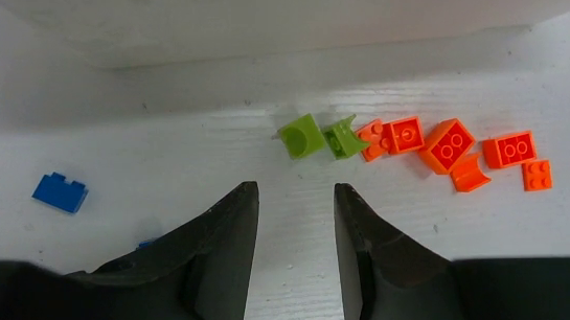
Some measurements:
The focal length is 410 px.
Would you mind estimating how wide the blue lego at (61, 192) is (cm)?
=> about 1.2 centimetres
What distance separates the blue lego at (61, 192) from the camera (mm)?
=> about 156 millimetres
